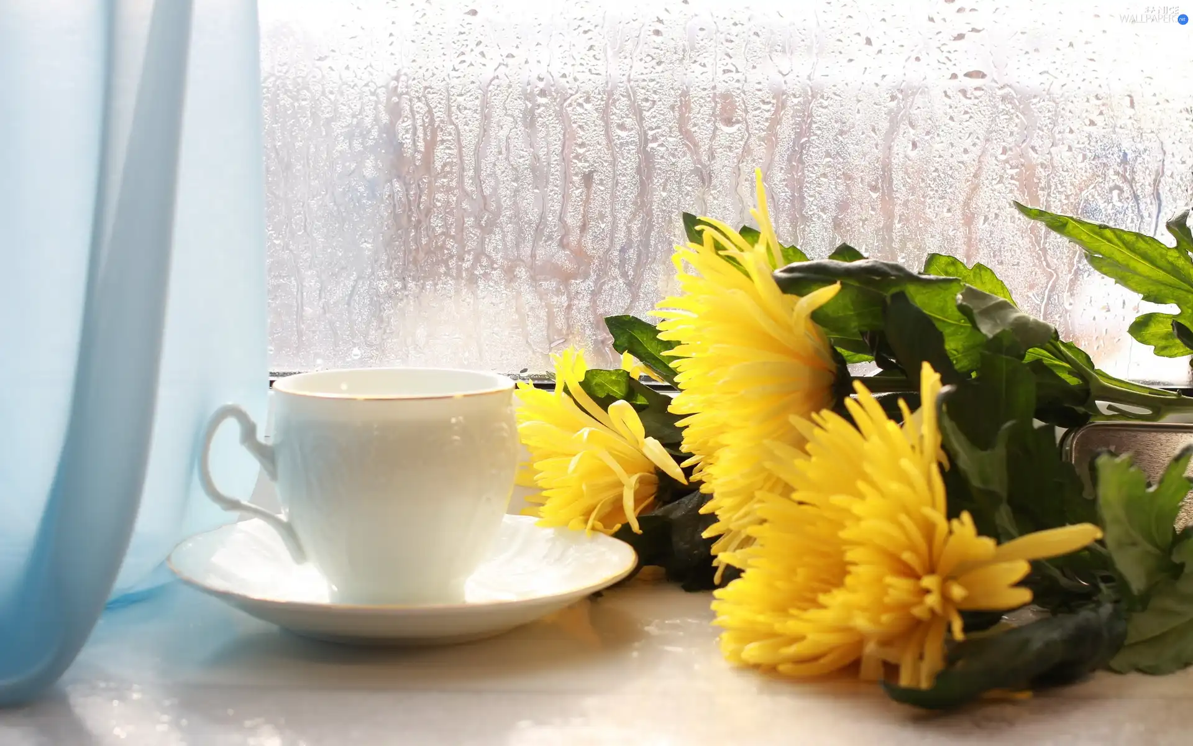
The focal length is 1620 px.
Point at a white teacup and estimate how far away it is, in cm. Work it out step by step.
Location: (384, 475)
Edges: (203, 461), (511, 487)
Apparent size = √((511 − 203)² + (487 − 461)²) = 309 px
Physical size ≈ 9.8 cm
Distance from the camera = focal length × physical size ÷ apparent size = 1620 × 9.8 ÷ 309 = 51.4 cm
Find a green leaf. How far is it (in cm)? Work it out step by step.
Location: (1024, 659)
Edges: (893, 697), (1124, 626)
Apparent size = √((1124 − 893)² + (697 − 626)²) = 242 px
Physical size ≈ 6.8 cm
Distance from the camera = focal length × physical size ÷ apparent size = 1620 × 6.8 ÷ 242 = 45.5 cm
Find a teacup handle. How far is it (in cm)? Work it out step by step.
Location: (266, 467)
Edges: (215, 411), (296, 561)
Apparent size = √((296 − 215)² + (561 − 411)²) = 170 px
Physical size ≈ 5.6 cm
Distance from the camera = focal length × physical size ÷ apparent size = 1620 × 5.6 ÷ 170 = 53.4 cm
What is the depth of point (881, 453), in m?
0.449
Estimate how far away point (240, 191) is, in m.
0.594
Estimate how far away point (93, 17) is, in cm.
49.7
